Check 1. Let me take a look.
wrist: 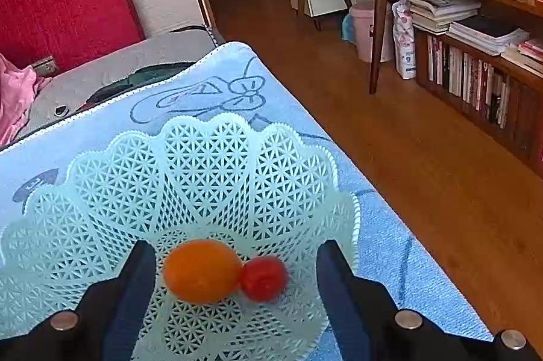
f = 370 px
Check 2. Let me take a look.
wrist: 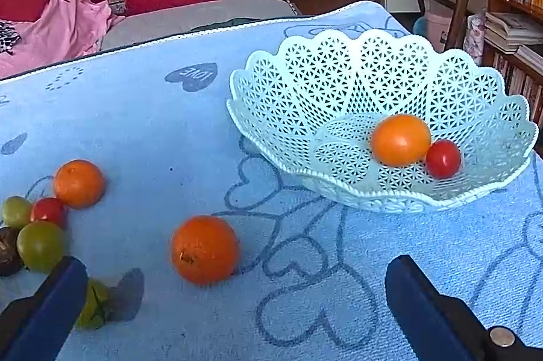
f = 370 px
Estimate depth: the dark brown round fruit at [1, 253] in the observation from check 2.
~21.1cm

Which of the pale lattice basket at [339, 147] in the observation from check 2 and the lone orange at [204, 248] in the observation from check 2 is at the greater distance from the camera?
The pale lattice basket

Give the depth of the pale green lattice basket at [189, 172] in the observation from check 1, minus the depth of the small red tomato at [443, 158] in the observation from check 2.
5.4cm

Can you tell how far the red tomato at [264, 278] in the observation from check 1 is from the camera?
~18.8cm

